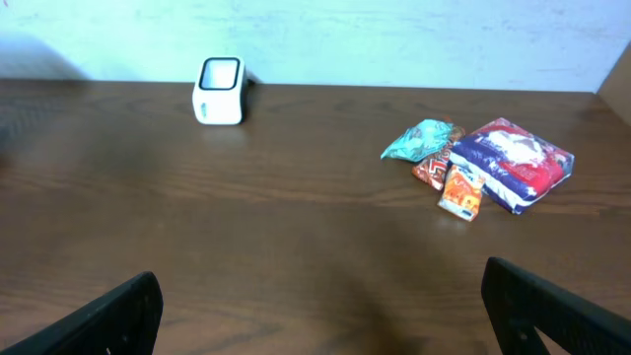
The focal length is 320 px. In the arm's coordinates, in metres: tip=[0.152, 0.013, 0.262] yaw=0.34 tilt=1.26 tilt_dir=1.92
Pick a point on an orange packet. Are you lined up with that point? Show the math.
Orange packet: pixel (460, 198)
Spot straight below the gripper: below the picture
Gap right in the picture ≈ 0.199 m
Gap up in the picture ≈ 0.257 m
Picture right, in the arm's axes = (cos(yaw), sin(yaw)) = (cos(0.34), sin(0.34)) = (0.943, 0.333)
Picture up, in the arm's axes = (-sin(yaw), cos(yaw)) = (-0.333, 0.943)
Move = gap right × picture right + gap up × picture up = 0.199 × (0.943, 0.333) + 0.257 × (-0.333, 0.943) = (0.102, 0.309) m
Goal = tip + move = (0.152, 0.013) + (0.102, 0.309) = (0.254, 0.322) m
Distance to move = √(0.102² + 0.309²) = 0.325 m
Lined up (within 0.02 m)? 0.325 ≥ 0.02, so no
